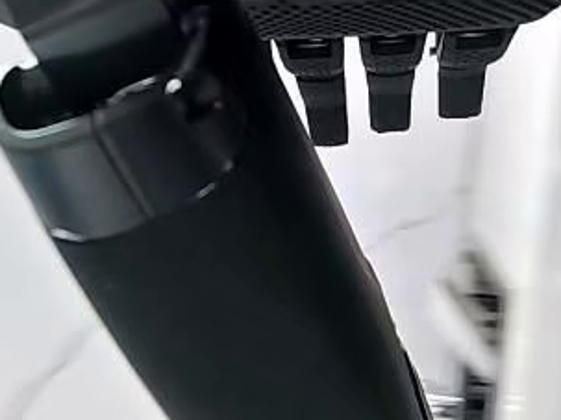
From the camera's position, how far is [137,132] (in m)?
0.06

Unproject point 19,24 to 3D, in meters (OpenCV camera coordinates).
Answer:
(-0.025, -0.018, 0.055)

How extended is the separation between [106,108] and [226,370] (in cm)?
3.4

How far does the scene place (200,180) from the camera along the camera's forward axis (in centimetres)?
5.8

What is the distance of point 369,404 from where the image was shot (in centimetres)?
7.8

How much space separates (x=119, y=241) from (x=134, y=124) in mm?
13

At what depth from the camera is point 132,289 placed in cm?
6.4

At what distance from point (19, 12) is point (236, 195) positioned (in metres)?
0.03

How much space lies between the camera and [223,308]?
0.211 feet

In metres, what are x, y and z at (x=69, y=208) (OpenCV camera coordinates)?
(-0.022, 0.000, 0.060)

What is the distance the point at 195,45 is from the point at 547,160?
46.7 cm

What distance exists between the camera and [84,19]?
0.05 metres

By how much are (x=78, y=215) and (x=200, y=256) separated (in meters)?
0.01

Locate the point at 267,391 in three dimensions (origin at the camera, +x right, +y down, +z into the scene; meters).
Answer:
(-0.001, 0.022, 0.071)

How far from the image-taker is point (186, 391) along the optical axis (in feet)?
0.23

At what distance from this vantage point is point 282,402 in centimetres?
7.2

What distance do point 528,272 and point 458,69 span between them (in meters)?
0.39

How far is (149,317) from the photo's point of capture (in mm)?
65
